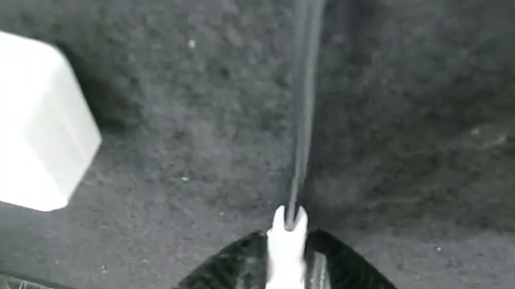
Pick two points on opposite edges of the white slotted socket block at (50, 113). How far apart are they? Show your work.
True size ≈ 3.1 cm
Edge pixels: (50, 45), (50, 210)
Apparent size = 210 − 45 = 165 px
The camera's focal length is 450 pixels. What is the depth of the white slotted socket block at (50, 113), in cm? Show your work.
Distance = focal length × true size / apparent size = 450 × 3.1 / 165 = 8.5 cm
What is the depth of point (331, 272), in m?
0.112
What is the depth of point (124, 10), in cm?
7.0
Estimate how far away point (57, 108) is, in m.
0.079
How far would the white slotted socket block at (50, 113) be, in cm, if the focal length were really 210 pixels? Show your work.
Distance = focal length × true size / apparent size = 210 × 3.1 / 165 = 3.9 cm
